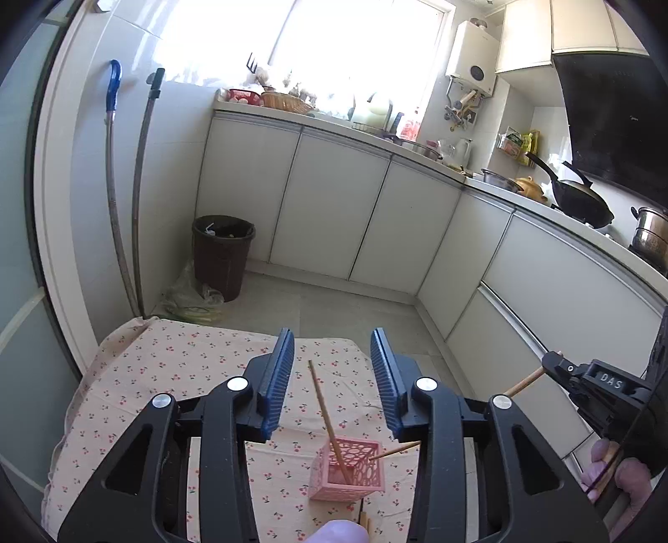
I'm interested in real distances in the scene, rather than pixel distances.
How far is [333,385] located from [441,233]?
100.0 centimetres

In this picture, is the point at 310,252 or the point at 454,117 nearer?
the point at 310,252

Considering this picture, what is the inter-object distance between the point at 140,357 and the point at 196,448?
245 mm

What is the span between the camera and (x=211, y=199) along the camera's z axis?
3.347ft

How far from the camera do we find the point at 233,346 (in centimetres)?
47.6

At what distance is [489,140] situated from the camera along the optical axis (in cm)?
124.7

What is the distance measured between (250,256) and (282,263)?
0.514 ft

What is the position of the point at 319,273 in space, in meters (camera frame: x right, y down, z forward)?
(-0.069, 0.002, 1.258)

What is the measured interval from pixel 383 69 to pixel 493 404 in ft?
6.172

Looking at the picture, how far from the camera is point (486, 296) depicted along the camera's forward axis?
2.786 ft

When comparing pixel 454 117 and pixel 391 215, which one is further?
pixel 454 117

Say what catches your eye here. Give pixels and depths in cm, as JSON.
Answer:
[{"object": "cherry-print cloth", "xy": [167, 376], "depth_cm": 35.7}, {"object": "brown waste bin", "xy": [223, 255], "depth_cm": 85.7}, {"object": "pink perforated holder", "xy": [352, 468], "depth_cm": 30.5}]

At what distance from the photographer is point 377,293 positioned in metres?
1.346

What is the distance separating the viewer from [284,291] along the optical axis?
3.901 feet

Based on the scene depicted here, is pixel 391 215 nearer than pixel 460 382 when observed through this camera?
No

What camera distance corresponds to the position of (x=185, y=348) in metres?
0.426

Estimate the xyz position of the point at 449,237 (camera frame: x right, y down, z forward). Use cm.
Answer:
(56.3, -17.6, 116.6)

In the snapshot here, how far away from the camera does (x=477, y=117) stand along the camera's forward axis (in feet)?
4.413
